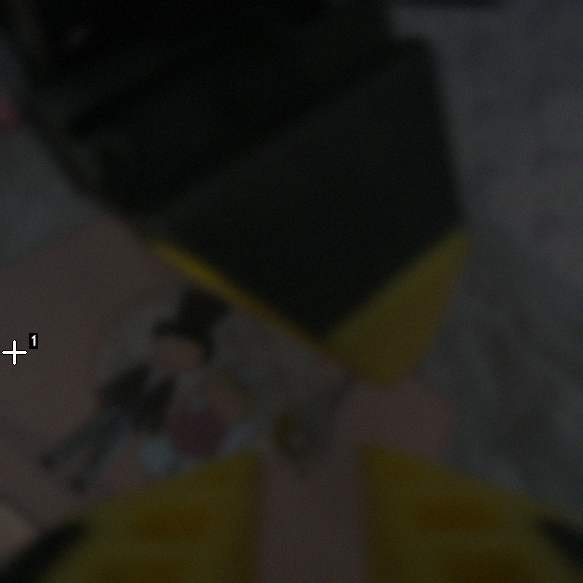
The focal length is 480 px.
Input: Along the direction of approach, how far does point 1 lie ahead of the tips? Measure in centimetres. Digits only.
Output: 10.9
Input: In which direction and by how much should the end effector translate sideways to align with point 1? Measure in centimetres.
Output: 13.1 left
